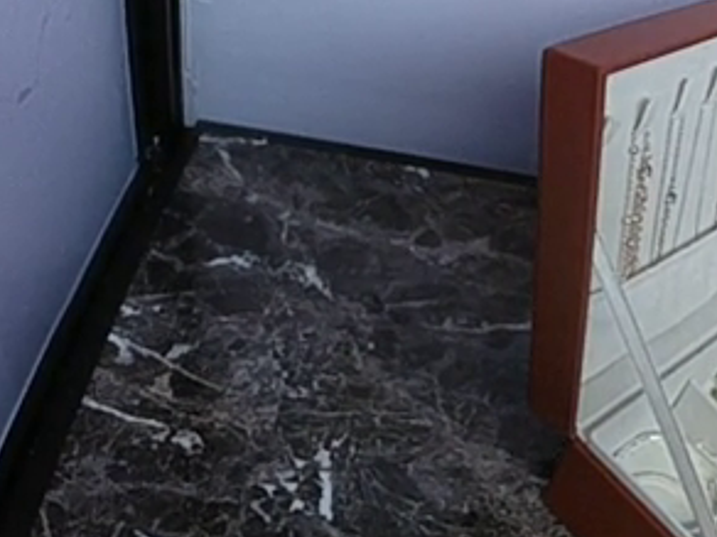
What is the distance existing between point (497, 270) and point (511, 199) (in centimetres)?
7.0

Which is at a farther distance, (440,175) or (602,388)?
(440,175)

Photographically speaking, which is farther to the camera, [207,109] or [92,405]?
[207,109]

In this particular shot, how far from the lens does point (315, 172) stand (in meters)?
0.555

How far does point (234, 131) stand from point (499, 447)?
0.293 m

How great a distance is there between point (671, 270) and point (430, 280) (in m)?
0.159

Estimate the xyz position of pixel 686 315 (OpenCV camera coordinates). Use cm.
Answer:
(16.5, 2.5, 40.4)

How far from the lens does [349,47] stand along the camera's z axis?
1.804 feet

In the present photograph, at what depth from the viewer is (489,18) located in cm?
51.9

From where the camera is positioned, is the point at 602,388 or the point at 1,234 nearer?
the point at 602,388

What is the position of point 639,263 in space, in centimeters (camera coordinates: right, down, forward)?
(12.6, -0.2, 36.5)

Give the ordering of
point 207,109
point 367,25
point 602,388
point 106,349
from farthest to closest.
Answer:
point 207,109, point 367,25, point 106,349, point 602,388

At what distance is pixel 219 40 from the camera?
0.562 meters

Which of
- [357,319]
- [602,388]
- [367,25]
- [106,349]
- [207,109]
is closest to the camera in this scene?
[602,388]

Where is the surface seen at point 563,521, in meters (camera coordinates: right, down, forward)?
(0.098, 0.124, 0.390)

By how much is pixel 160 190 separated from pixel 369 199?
0.135m

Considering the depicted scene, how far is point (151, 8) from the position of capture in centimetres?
52.5

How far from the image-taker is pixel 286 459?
1.335ft

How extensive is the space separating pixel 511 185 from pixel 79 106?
288mm

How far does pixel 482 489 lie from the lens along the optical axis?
1.324ft

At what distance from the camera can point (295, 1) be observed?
1.746 ft

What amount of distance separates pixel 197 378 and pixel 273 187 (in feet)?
0.512

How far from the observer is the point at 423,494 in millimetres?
399
